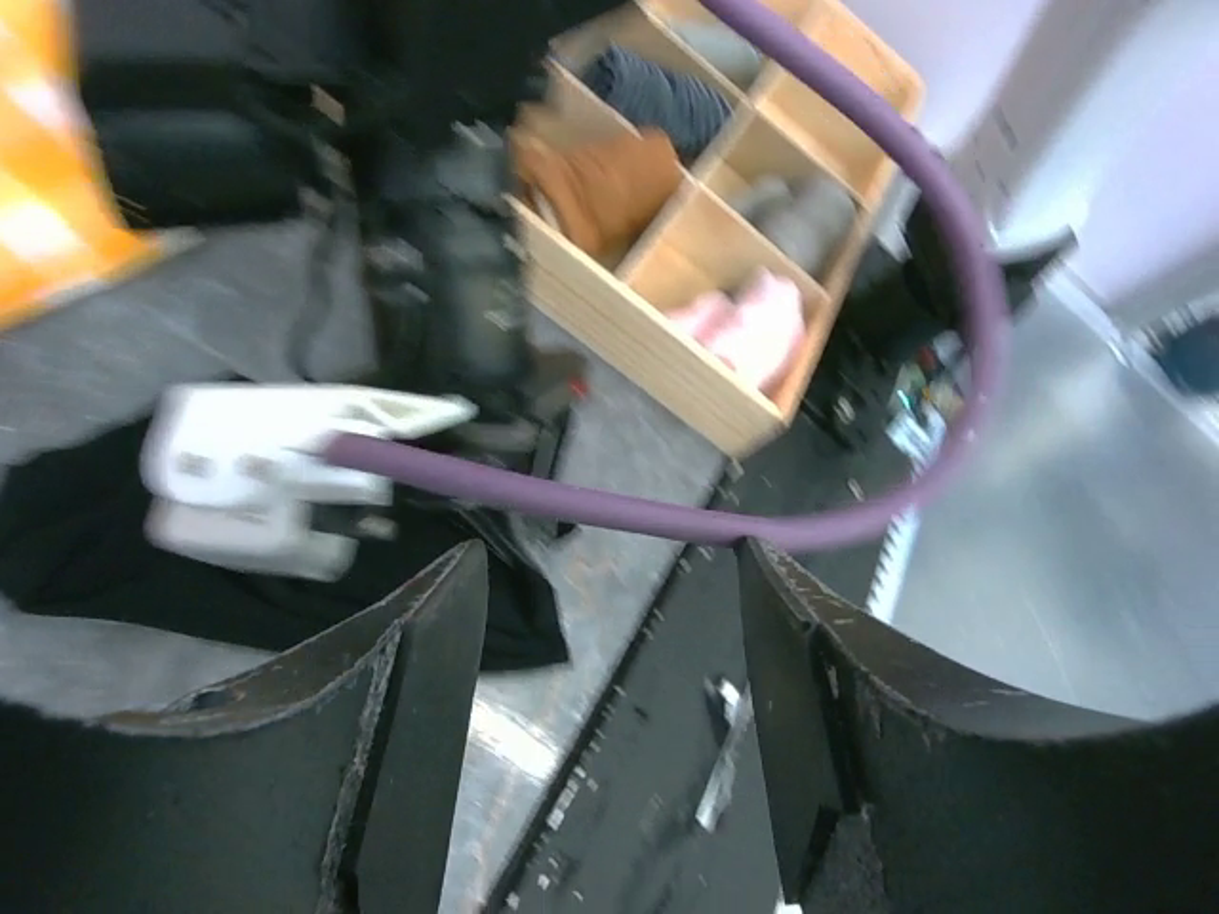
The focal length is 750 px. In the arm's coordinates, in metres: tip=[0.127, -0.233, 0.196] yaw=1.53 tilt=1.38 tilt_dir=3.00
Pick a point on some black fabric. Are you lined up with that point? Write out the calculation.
Black fabric: at (79, 556)
Going straight down, the gripper lands at: (413, 699)
Offset right in the picture: about -0.125 m
Offset up in the picture: about 0.039 m
Picture right, in the arm's axes = (cos(yaw), sin(yaw)) = (cos(1.53), sin(1.53)) = (0.041, 0.999)
Picture up, in the arm's axes = (-sin(yaw), cos(yaw)) = (-0.999, 0.041)
Move = offset right * picture right + offset up * picture up = -0.125 * (0.041, 0.999) + 0.039 * (-0.999, 0.041) = (-0.044, -0.123) m
Goal = tip + move = (0.127, -0.233) + (-0.044, -0.123) = (0.083, -0.356) m
Distance to move = sqrt((-0.044)^2 + (-0.123)^2) = 0.131 m
Lined up (within 0.02 m)? 0.131 >= 0.02, so no
